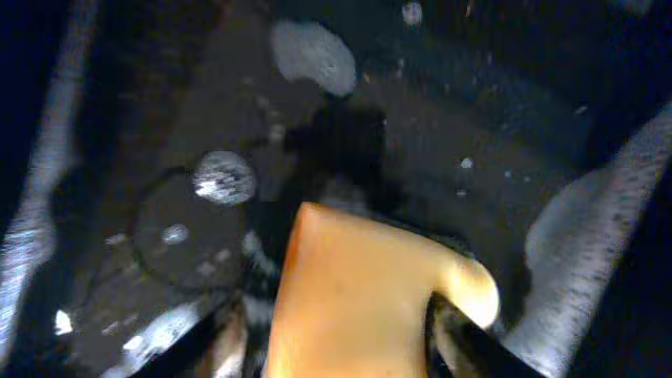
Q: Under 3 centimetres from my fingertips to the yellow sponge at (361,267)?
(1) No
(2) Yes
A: (2)
